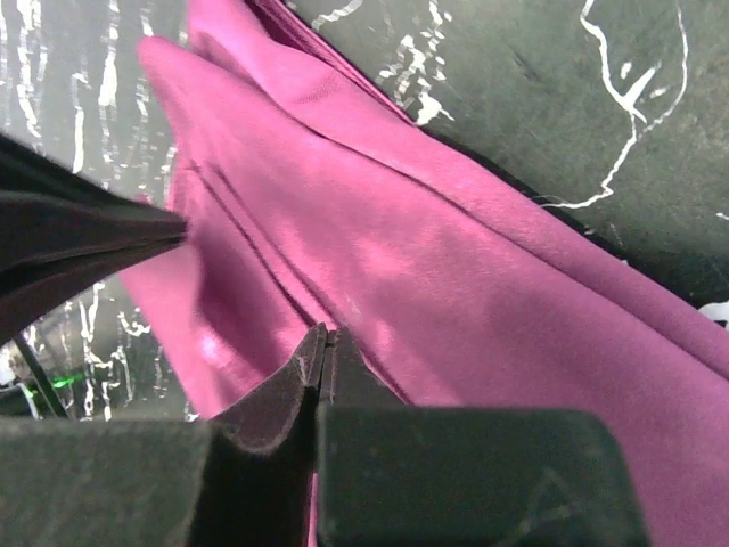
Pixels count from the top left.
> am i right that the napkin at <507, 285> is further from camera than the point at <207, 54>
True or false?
False
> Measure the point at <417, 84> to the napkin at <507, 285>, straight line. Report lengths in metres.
0.061m
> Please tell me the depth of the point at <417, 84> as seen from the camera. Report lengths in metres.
0.139m
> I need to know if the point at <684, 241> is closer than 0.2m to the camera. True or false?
True
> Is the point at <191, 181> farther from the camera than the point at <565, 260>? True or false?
True
